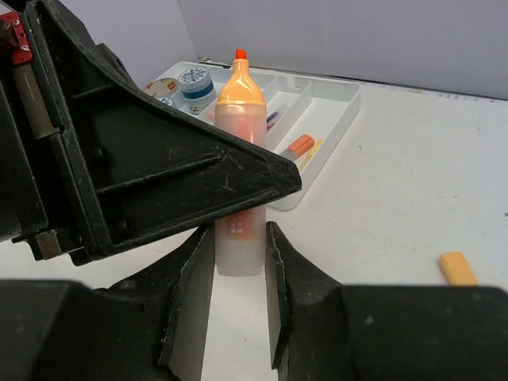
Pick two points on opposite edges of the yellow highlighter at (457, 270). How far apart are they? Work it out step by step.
Actual size ≈ 2.5 cm
Edges: (446, 276), (468, 265)
Apparent size = √((468 - 446)² + (276 - 265)²) = 25 px
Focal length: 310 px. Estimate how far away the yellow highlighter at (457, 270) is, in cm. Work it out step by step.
Depth = focal length × actual size / apparent size = 310 × 2.5 / 25 = 31.0 cm
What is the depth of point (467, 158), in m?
0.43
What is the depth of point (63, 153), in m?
0.11
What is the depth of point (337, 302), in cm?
3.6
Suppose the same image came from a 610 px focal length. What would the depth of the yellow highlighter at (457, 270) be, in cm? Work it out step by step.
Depth = focal length × actual size / apparent size = 610 × 2.5 / 25 = 61.0 cm
